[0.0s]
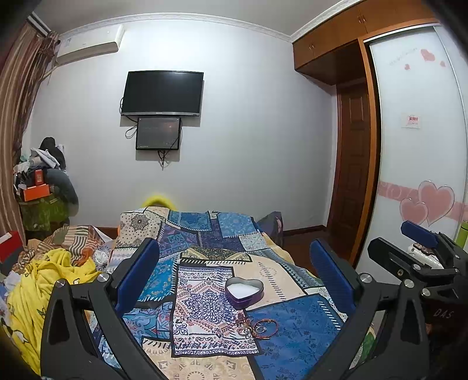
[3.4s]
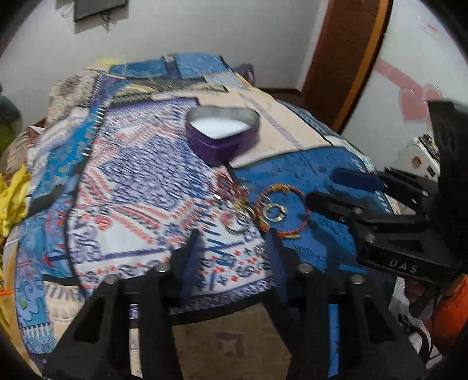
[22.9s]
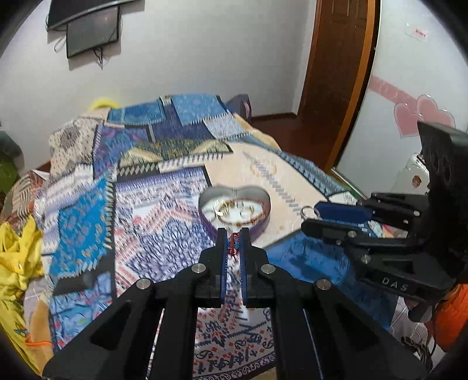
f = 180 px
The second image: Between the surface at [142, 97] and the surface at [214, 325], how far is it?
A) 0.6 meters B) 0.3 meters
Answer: B
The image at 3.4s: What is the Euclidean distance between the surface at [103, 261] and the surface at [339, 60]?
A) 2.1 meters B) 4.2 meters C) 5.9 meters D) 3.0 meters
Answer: A
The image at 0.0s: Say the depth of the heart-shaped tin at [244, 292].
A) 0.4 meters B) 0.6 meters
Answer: A
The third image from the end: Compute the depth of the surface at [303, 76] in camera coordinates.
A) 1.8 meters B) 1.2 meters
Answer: A
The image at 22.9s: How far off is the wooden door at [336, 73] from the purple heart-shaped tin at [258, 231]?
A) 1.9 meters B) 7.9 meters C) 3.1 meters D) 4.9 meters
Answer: A
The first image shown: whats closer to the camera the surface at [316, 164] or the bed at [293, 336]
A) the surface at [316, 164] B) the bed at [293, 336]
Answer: B
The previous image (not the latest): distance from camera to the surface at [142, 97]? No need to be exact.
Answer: 0.3 meters
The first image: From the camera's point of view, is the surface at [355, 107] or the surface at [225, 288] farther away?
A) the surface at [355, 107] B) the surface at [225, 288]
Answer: A
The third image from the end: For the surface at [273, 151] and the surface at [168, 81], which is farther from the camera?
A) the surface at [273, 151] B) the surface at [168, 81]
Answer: A
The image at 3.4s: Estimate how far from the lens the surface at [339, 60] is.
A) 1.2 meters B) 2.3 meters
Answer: A
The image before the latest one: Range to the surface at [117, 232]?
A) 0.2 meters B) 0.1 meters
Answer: B
